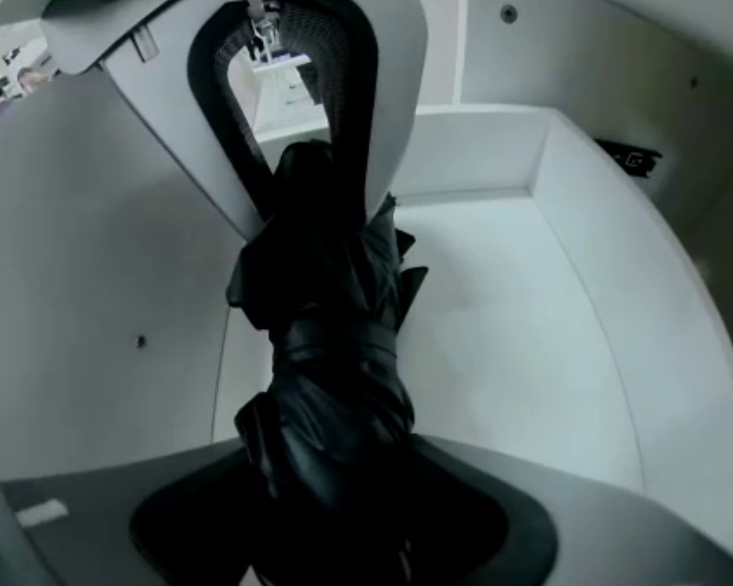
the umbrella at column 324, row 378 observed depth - 84mm
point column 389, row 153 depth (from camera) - 93mm
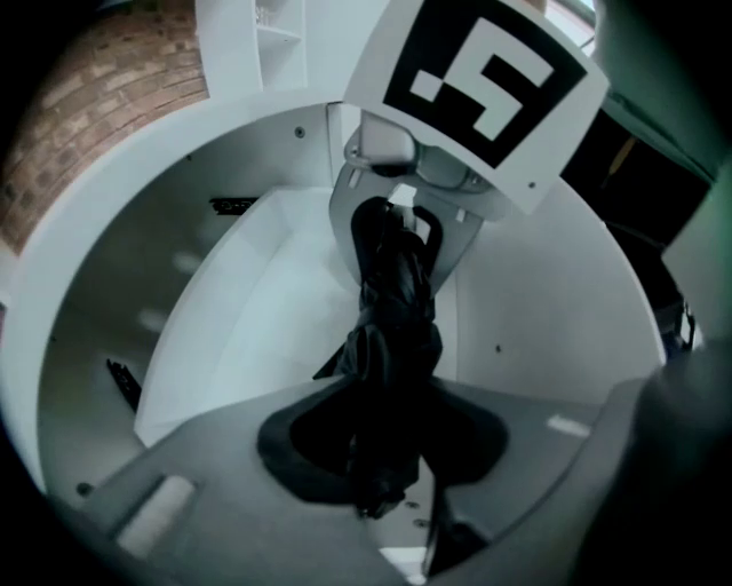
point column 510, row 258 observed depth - 156mm
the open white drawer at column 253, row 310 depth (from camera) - 210mm
